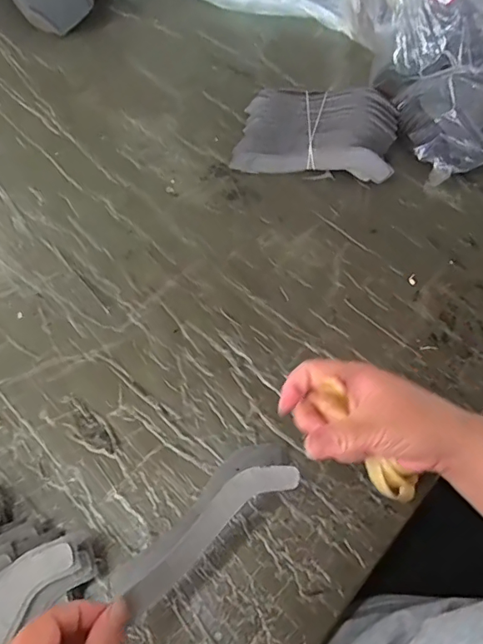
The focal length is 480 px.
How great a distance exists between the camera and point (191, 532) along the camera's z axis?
32.1cm

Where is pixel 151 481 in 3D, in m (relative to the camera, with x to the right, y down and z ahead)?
(-0.075, 0.132, 0.395)

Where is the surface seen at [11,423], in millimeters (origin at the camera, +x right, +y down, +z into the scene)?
(-201, 88, 417)

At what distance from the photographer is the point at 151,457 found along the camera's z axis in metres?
0.405

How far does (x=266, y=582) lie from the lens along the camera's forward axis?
361 millimetres

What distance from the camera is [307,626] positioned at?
1.138 ft

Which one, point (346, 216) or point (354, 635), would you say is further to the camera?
point (346, 216)

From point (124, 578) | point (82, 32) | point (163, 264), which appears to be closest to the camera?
point (124, 578)

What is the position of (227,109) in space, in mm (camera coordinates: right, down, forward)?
(-18, -275, 618)

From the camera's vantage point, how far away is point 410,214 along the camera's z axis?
1.778 feet

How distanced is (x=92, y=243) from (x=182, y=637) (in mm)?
373

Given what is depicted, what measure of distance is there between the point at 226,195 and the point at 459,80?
0.284 meters

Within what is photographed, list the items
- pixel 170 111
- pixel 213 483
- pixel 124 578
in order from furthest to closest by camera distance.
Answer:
1. pixel 170 111
2. pixel 213 483
3. pixel 124 578

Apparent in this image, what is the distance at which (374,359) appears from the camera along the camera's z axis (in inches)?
17.97

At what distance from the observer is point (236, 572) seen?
0.363 metres

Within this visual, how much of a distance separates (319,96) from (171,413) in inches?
16.75

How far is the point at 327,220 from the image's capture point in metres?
0.535

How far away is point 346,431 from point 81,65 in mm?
621

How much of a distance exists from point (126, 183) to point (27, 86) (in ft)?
0.736

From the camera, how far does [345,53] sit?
701 mm

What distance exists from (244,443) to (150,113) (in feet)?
1.446

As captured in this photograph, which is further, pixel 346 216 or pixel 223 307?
pixel 346 216

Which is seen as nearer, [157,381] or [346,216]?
[157,381]
